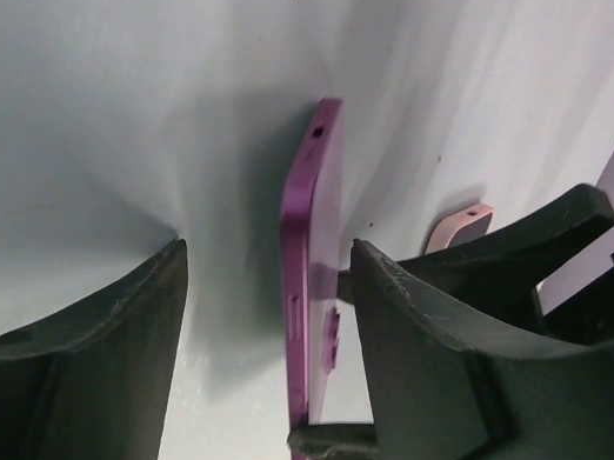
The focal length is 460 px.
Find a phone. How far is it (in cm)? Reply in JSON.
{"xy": [308, 262], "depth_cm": 12.9}
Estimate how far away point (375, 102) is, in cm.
19.0
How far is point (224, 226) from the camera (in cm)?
16.1
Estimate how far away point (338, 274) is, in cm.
20.9
